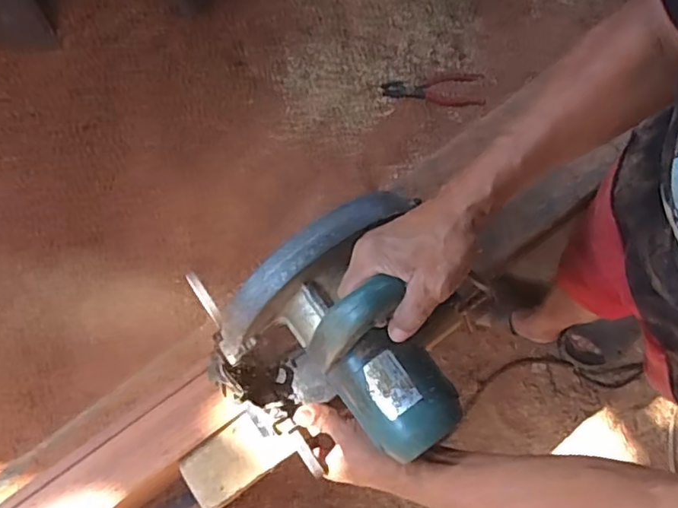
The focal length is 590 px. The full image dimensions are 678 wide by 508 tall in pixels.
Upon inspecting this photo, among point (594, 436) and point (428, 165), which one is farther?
point (594, 436)

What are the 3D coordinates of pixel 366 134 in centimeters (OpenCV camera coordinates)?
(5.2, -22.4, 109.7)

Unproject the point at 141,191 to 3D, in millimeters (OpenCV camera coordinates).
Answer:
(-342, -109, 1041)

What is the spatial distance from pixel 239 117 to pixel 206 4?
195 millimetres

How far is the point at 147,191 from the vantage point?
1.041 metres

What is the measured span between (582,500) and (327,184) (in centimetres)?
73.1

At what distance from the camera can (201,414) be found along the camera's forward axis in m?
0.615

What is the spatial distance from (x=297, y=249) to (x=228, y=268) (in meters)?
0.560

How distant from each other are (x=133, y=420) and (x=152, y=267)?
455 mm

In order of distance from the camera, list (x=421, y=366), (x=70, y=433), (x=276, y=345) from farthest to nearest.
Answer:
(x=70, y=433) > (x=276, y=345) > (x=421, y=366)

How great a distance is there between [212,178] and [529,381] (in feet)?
2.738

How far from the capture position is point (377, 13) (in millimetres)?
1135

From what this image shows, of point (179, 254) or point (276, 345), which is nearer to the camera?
point (276, 345)

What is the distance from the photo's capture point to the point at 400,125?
3.616 ft

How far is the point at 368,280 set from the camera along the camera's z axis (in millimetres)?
466

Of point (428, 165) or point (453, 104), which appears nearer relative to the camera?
point (428, 165)

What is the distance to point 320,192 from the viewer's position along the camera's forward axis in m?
1.058

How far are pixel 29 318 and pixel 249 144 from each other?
476 millimetres

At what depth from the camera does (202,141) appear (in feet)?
3.476

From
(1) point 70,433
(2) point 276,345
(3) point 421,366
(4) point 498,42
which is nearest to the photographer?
(3) point 421,366

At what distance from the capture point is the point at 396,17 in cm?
113.7

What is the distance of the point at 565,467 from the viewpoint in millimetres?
464

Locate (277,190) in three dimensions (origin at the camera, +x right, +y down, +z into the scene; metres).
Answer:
(-0.109, -0.113, 1.054)
